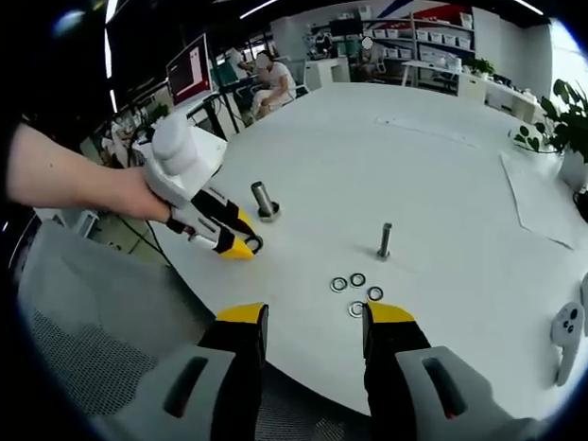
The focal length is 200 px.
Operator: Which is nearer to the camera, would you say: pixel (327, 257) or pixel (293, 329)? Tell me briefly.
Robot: That would be pixel (293, 329).
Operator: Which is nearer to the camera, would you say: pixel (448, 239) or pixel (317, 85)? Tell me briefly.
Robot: That would be pixel (448, 239).
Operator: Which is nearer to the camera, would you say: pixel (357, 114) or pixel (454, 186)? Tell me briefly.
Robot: That would be pixel (454, 186).
